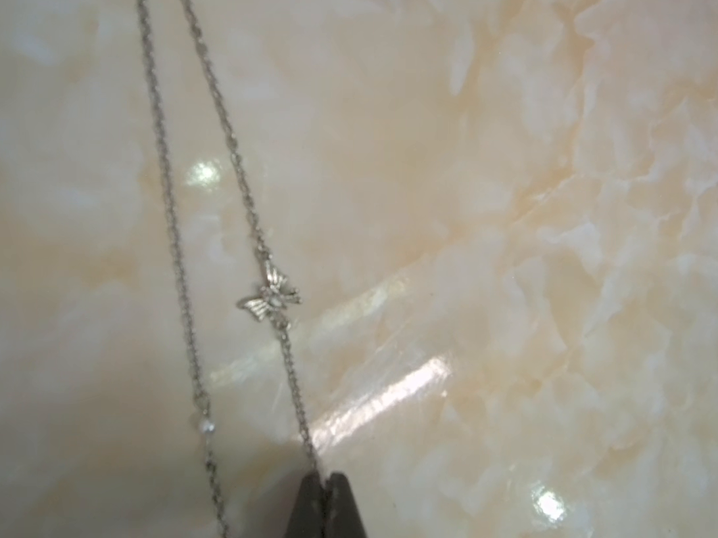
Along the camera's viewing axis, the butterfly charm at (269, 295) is 9.8 cm out.
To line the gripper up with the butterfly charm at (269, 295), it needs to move 1.3 cm left.
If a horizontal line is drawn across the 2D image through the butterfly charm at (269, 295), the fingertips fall below it.
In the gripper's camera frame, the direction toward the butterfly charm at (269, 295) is up.
